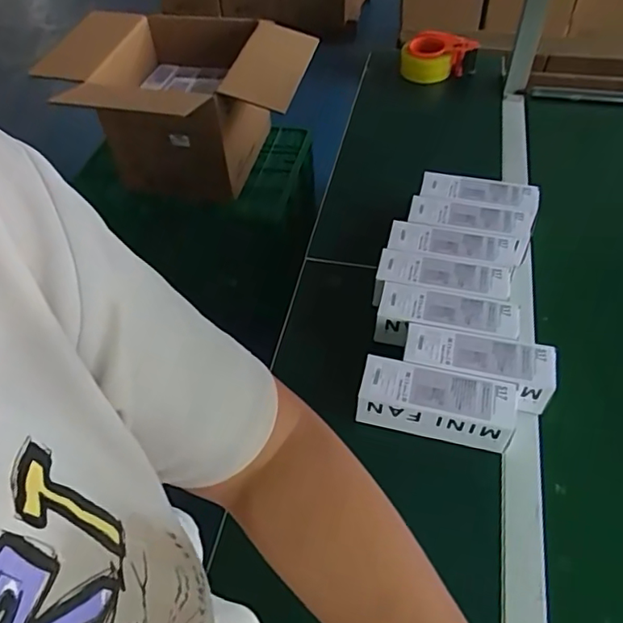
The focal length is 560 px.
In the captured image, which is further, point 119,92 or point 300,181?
point 300,181

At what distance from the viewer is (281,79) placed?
1.450 metres

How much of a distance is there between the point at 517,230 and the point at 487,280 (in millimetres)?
107

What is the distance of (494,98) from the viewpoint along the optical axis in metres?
1.155

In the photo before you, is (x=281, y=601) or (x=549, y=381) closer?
(x=281, y=601)

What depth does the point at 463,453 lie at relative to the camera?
66.9 centimetres

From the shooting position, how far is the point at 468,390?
64.3cm

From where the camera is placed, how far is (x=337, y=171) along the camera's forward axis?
1377mm

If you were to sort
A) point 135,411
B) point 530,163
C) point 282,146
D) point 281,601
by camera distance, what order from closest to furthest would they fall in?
1. point 135,411
2. point 281,601
3. point 530,163
4. point 282,146

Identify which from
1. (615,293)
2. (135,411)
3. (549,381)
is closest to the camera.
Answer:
(135,411)

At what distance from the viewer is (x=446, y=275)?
75.8cm

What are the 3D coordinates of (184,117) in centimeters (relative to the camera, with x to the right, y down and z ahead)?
(-30.0, -45.7, 131.2)

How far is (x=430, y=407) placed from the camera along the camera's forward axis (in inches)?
24.91

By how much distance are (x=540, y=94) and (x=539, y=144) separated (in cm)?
15.4

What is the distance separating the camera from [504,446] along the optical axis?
639mm

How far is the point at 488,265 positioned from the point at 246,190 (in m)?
1.006

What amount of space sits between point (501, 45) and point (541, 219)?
44.1cm

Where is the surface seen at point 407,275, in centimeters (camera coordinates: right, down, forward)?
(13.1, -4.9, 76.8)

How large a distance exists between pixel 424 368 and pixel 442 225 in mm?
251

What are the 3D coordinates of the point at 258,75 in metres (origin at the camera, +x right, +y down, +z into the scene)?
(-0.139, -0.618, 1.465)

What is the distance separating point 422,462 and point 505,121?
817 millimetres

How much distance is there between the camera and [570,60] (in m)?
1.399
